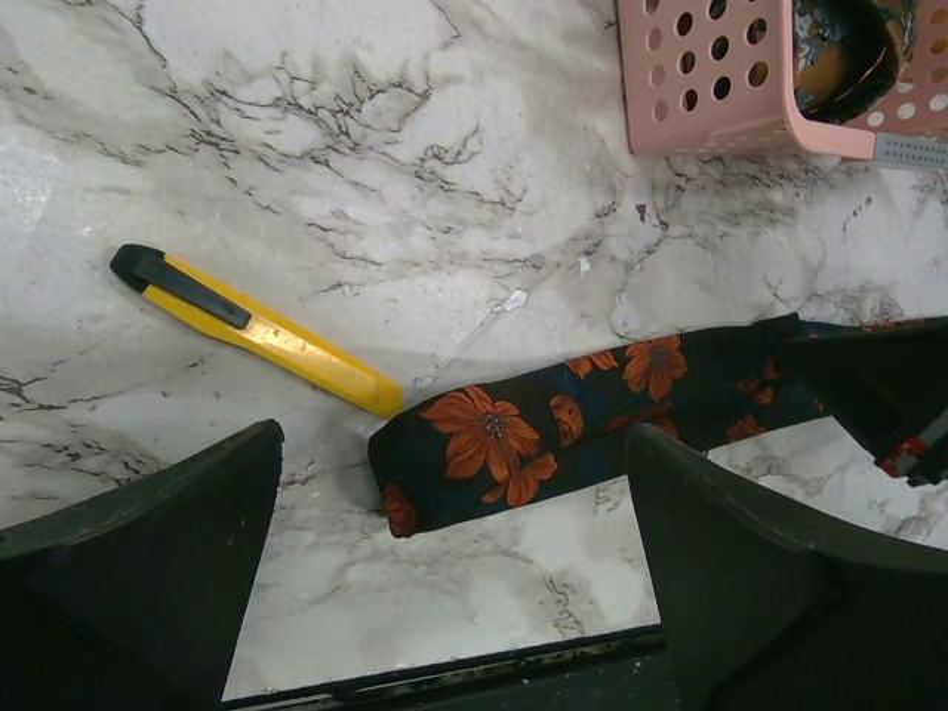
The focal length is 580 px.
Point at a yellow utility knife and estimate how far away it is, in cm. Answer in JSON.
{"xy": [212, 307], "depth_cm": 17.2}
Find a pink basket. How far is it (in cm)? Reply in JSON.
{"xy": [708, 92], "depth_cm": 22.9}
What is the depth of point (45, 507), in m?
0.164
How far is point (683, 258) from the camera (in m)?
0.300
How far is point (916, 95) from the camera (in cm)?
33.1
